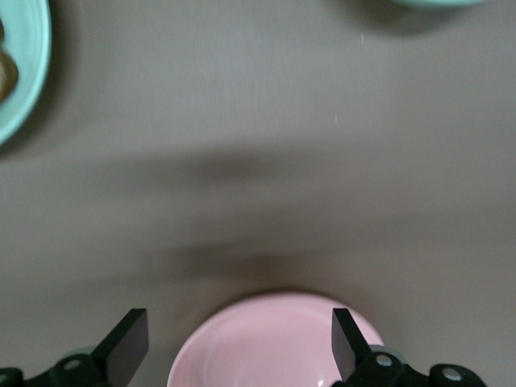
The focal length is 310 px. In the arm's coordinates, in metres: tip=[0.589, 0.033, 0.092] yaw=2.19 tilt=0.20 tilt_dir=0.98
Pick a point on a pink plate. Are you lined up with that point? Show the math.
Pink plate: at (269, 340)
Going straight down, the gripper lands at: (239, 239)
Gap right in the image ≈ 0.024 m
Gap up in the image ≈ -0.096 m
Image right, in the arm's axes = (cos(yaw), sin(yaw)) = (cos(2.19), sin(2.19)) = (-0.580, 0.814)
Image up, in the arm's axes = (-sin(yaw), cos(yaw)) = (-0.814, -0.580)
Move = gap right × image right + gap up × image up = 0.024 × (-0.580, 0.814) + (-0.096) × (-0.814, -0.580) = (0.064, 0.075) m
Goal = tip + move = (0.589, 0.033) + (0.064, 0.075) = (0.653, 0.108) m
Distance to move = √(0.064² + 0.075²) = 0.099 m
Lined up (within 0.02 m)? 0.099 ≥ 0.02, so no
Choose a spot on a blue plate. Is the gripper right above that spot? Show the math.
Blue plate: at (26, 18)
Going straight down, the gripper lands at: (239, 239)
Gap right in the image ≈ -0.132 m
Gap up in the image ≈ 0.164 m
Image right, in the arm's axes = (cos(yaw), sin(yaw)) = (cos(2.19), sin(2.19)) = (-0.580, 0.814)
Image up, in the arm's axes = (-sin(yaw), cos(yaw)) = (-0.814, -0.580)
Move = gap right × image right + gap up × image up = -0.132 × (-0.580, 0.814) + 0.164 × (-0.814, -0.580) = (-0.057, -0.203) m
Goal = tip + move = (0.589, 0.033) + (-0.057, -0.203) = (0.532, -0.170) m
Distance to move = √((-0.057)² + (-0.203)²) = 0.211 m
Lined up (within 0.02 m)? 0.211 ≥ 0.02, so no
